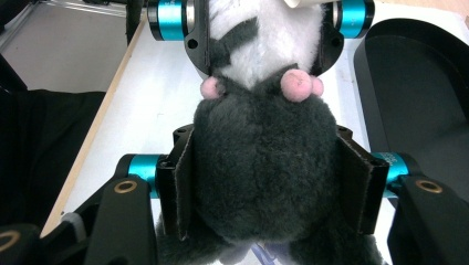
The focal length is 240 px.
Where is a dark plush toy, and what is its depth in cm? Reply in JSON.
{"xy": [266, 191], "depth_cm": 6.2}
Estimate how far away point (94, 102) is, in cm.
43.6
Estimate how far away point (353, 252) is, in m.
0.066
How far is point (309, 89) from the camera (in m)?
0.064
